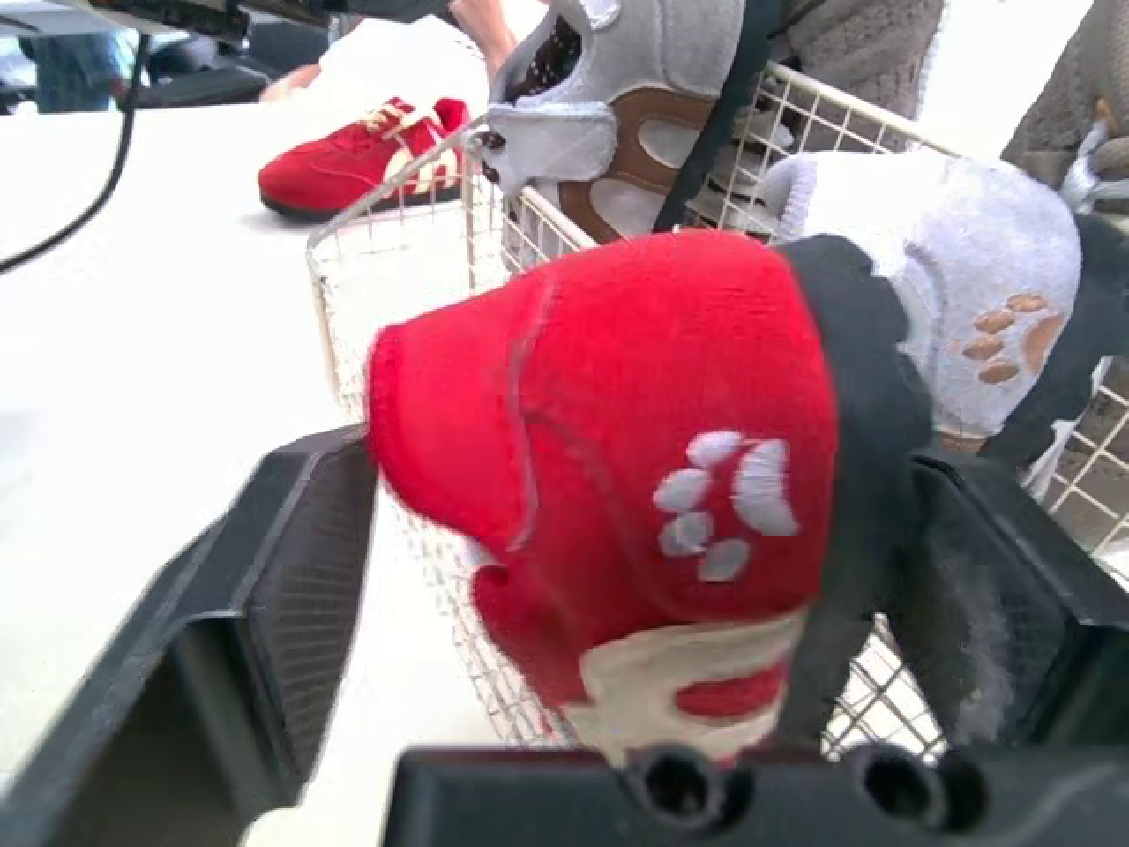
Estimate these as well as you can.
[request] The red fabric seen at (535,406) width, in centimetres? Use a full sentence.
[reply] A grasp on the red fabric seen at (535,406) requires a jaw opening of about 4.9 cm.
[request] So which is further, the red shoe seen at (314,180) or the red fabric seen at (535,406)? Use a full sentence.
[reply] Between the red shoe seen at (314,180) and the red fabric seen at (535,406), the greater distance from the camera belongs to the red shoe.
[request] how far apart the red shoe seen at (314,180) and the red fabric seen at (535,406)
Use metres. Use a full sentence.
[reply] The red fabric seen at (535,406) lies at a distance from the red shoe seen at (314,180) of about 0.471 m.
